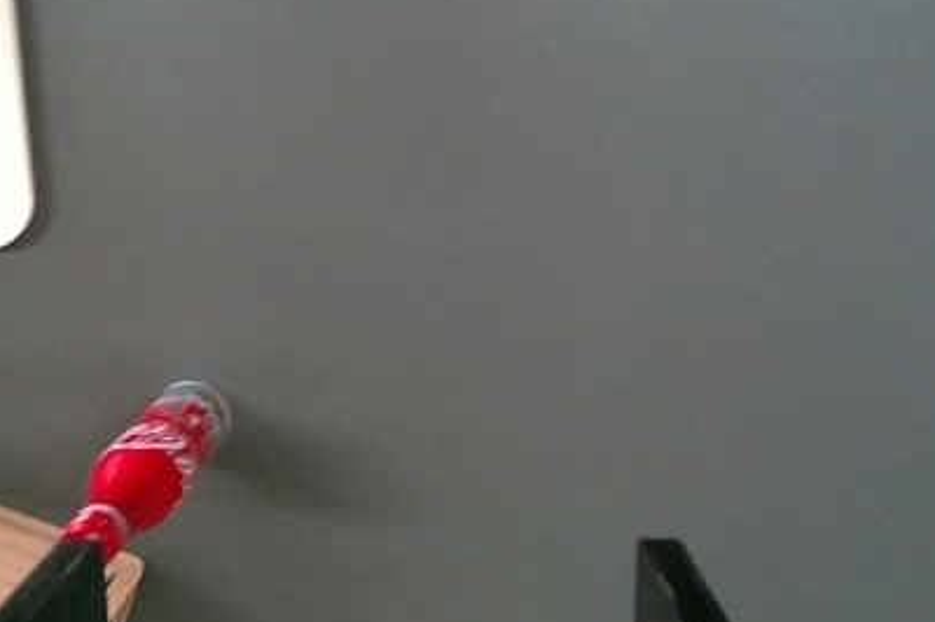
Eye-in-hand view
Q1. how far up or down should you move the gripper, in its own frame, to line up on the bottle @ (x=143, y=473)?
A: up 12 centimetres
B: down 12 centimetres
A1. B

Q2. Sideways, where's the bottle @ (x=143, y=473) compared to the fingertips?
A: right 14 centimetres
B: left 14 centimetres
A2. B

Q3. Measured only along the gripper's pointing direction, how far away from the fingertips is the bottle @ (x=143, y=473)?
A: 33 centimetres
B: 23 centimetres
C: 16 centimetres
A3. A

